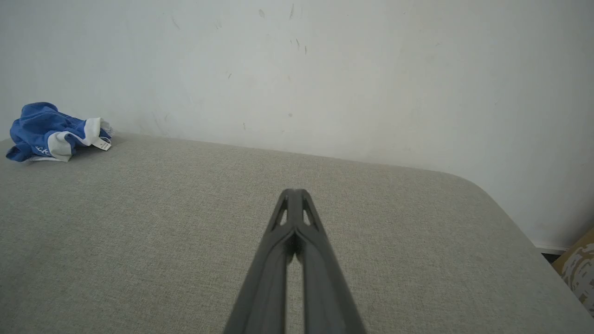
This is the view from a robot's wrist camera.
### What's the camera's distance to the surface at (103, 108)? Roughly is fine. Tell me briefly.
0.66 m from the camera.

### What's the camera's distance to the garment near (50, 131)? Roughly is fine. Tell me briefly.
0.38 m from the camera.

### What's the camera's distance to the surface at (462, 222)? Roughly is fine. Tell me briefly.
0.35 m from the camera.

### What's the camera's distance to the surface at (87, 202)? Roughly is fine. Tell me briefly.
0.31 m from the camera.

